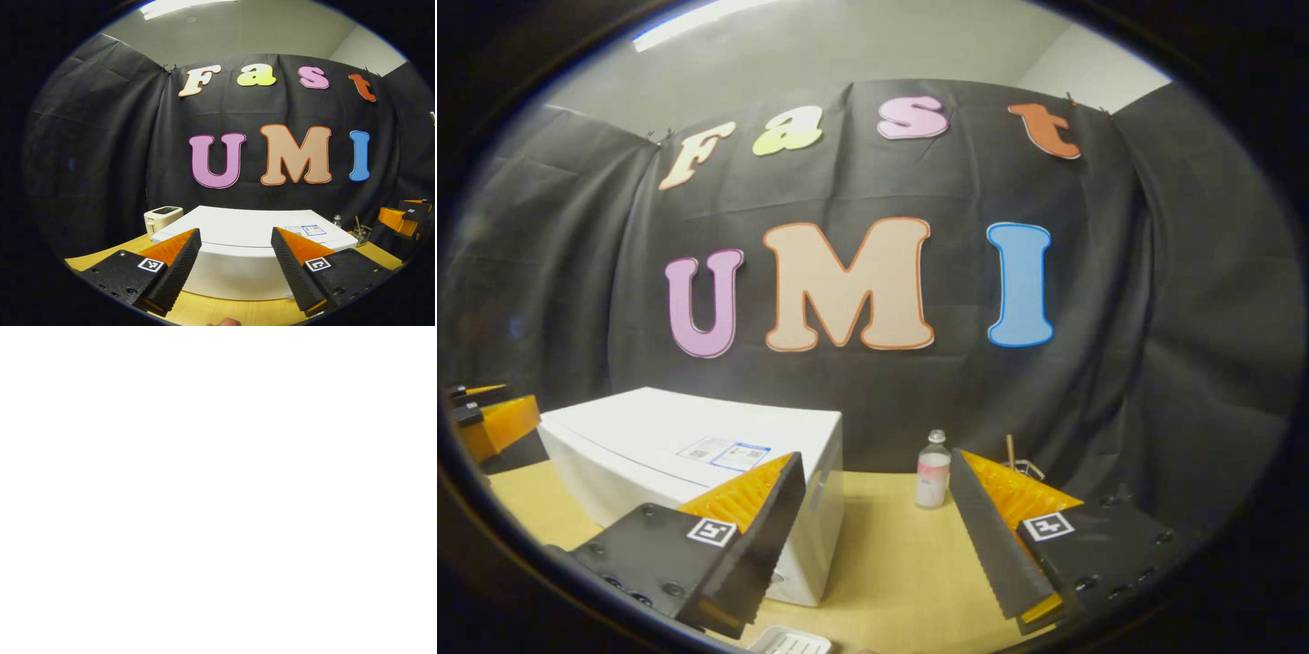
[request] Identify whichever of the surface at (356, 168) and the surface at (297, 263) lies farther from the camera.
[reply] The surface at (356, 168) is the more distant one.
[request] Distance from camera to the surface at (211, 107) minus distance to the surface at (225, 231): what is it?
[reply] The gap is 45.3cm.
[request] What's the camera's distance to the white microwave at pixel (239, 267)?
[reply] I'd estimate 17.5cm.
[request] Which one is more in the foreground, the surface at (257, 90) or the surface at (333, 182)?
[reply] It looks like the surface at (333, 182) is nearer.
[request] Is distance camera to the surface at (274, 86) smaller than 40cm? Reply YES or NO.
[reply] NO
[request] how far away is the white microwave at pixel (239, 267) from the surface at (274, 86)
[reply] 82.5cm
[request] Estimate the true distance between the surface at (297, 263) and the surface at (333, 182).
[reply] That's roughly 65.0cm.
